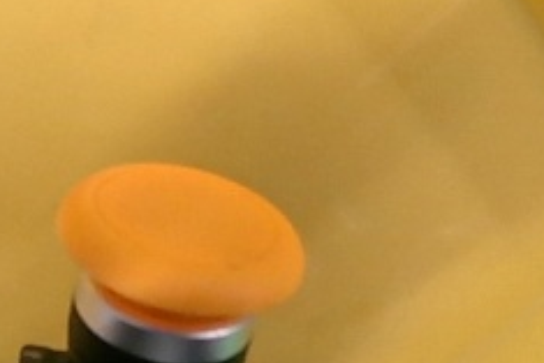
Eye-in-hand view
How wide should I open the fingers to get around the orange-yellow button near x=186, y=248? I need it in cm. The real width of the orange-yellow button near x=186, y=248 is roughly 4 centimetres.
